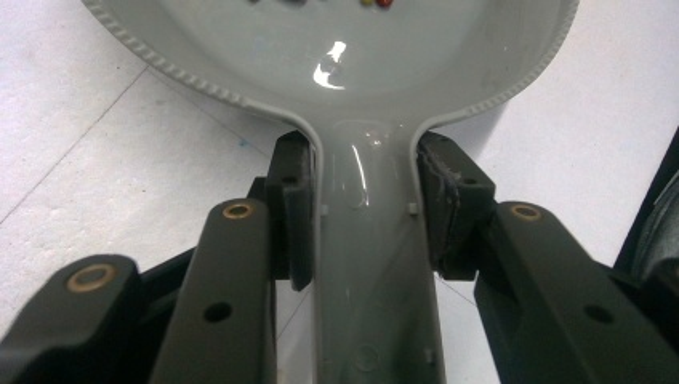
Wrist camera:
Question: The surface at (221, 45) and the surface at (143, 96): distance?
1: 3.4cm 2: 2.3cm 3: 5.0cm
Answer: 1

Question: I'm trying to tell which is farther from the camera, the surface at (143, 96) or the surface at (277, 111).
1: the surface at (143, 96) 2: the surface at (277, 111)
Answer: 1

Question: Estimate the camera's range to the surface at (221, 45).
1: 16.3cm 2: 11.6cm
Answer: 2

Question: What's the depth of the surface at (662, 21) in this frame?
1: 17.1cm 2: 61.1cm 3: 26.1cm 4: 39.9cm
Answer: 1

